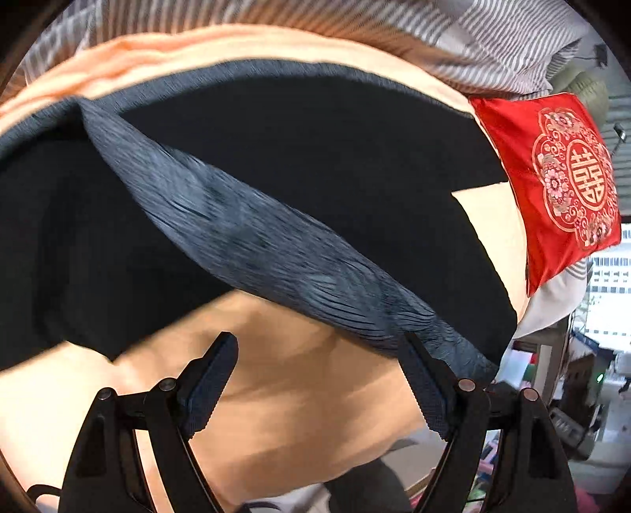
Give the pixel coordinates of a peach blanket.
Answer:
(300,395)

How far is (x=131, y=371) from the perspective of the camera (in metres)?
0.125

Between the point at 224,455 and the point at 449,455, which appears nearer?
the point at 449,455

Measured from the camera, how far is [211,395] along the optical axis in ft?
0.251

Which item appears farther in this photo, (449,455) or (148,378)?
(148,378)

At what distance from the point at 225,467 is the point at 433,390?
191mm

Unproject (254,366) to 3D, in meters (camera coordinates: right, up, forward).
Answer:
(-0.045, -0.073, 0.164)

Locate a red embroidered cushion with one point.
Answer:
(560, 185)

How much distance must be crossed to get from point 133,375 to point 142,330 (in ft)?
0.122

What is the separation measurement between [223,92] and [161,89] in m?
0.063

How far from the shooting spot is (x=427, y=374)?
78 mm

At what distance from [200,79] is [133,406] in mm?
248

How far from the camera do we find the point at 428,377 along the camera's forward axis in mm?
77

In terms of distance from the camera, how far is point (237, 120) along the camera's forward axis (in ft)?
0.547

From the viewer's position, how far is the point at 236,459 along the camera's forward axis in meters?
0.150

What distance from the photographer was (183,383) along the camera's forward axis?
6.8cm

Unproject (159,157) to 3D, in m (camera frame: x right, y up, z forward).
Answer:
(-0.115, 0.080, 0.138)

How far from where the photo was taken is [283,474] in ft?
0.547
